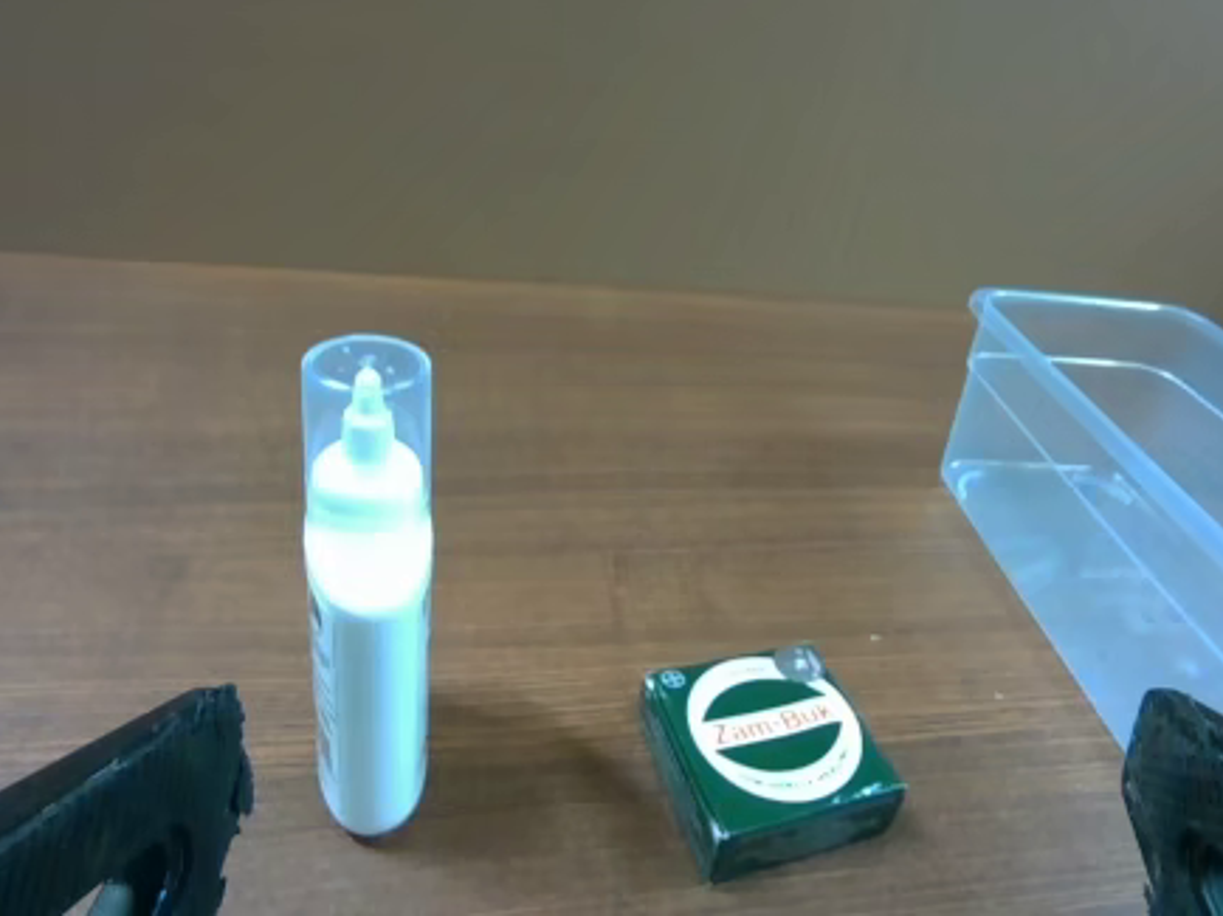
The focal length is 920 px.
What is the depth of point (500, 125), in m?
0.560
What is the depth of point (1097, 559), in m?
0.352
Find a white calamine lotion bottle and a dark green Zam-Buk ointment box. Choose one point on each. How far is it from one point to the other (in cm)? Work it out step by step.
White calamine lotion bottle: pixel (367, 370), depth ~ 21.3 cm
Dark green Zam-Buk ointment box: pixel (781, 779), depth ~ 27.0 cm
Difference across the image ~ 15.6 cm
Depth difference = 27.0 - 21.3 = 5.7 cm
Straight-line distance = sqrt(difference across the image**2 + depth difference**2) = sqrt(15.6**2 + 5.7**2) = 16.6 cm
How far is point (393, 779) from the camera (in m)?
0.251
